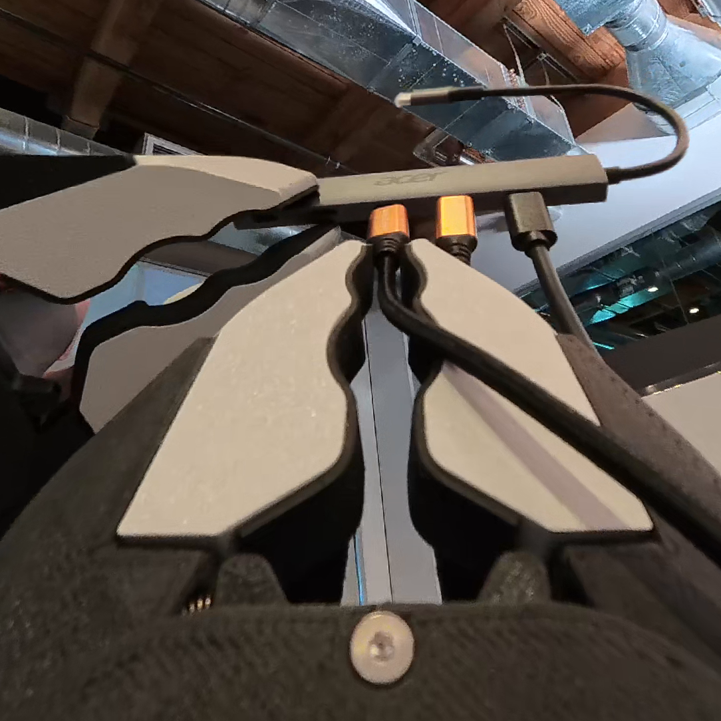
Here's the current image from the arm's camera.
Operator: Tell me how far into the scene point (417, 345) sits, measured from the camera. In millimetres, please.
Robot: Estimated at 100 mm.
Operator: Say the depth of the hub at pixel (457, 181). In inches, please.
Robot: It's 6.1 in away.
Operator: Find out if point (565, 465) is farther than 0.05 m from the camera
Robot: Yep
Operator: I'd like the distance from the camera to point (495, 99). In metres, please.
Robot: About 2.172 m from the camera.
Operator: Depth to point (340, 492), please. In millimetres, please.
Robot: Its depth is about 75 mm.
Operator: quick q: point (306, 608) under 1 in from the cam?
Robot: Nope
